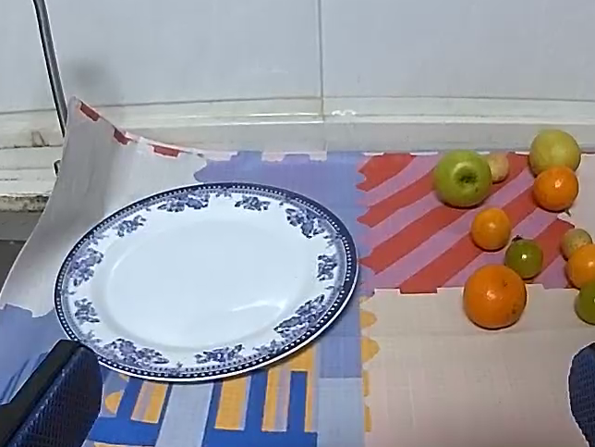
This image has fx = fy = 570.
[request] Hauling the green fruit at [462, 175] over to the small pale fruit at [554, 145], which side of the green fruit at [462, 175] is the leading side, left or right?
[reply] right
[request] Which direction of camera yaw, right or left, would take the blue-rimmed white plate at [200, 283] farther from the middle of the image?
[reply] right
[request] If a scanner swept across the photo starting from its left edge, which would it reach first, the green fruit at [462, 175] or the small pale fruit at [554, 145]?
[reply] the green fruit
